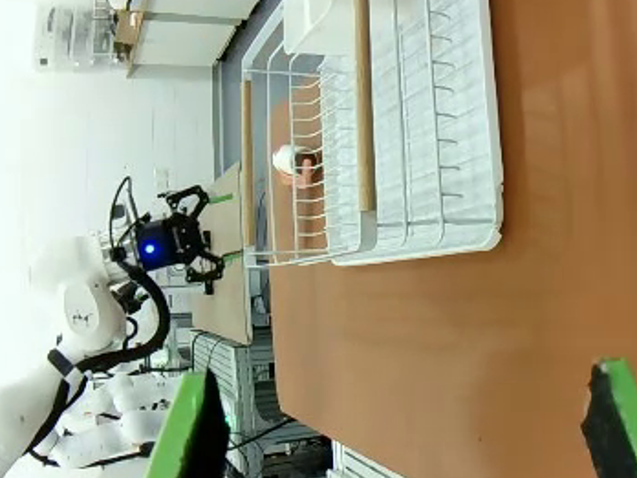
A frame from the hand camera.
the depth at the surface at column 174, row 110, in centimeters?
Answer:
409.1
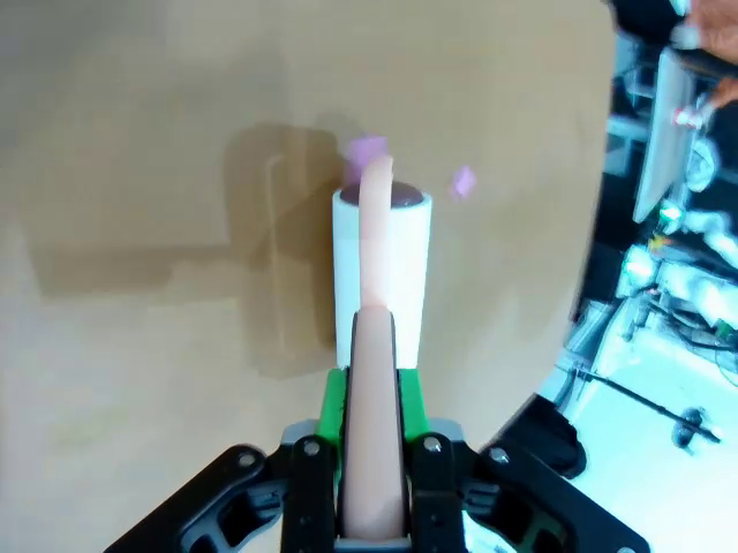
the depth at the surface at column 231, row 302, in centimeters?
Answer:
17.7
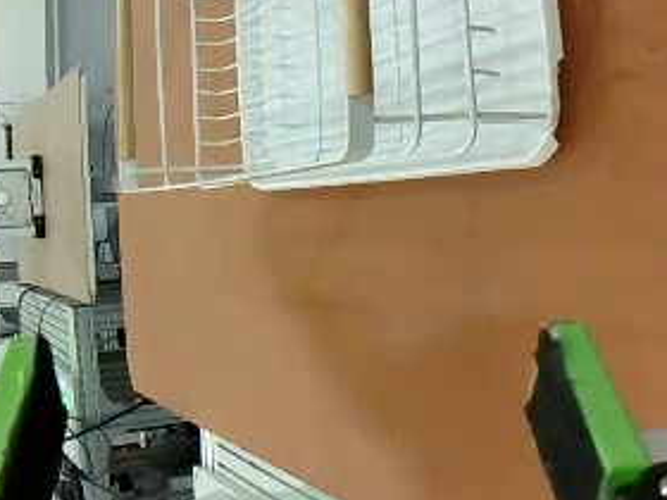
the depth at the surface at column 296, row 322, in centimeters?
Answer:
79.8
